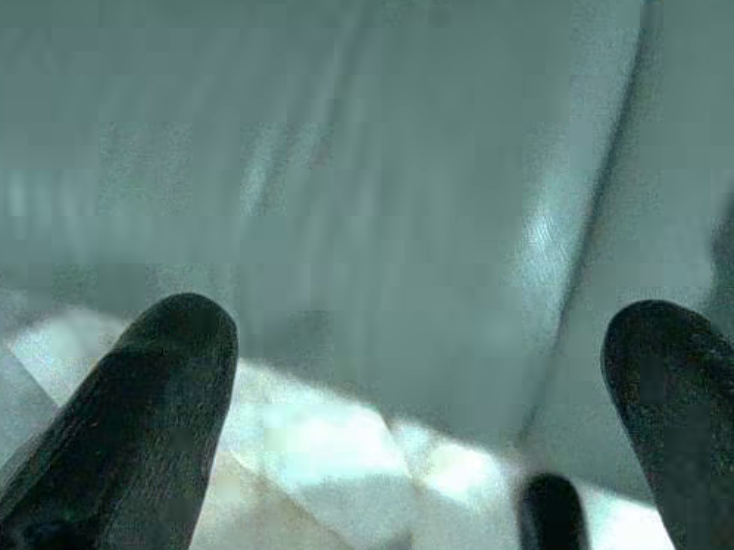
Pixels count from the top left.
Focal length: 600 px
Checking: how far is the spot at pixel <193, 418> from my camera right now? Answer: about 8.0 centimeters
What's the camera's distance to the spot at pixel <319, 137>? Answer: about 27.6 centimeters
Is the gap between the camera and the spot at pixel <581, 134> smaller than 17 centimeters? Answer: no
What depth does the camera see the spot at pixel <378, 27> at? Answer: about 29.2 centimeters
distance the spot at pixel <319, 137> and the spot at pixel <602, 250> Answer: about 13.3 centimeters
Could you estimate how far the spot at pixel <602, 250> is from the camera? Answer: about 24.0 centimeters
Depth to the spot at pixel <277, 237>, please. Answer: about 27.1 centimeters
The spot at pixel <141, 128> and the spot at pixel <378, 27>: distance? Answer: about 12.6 centimeters
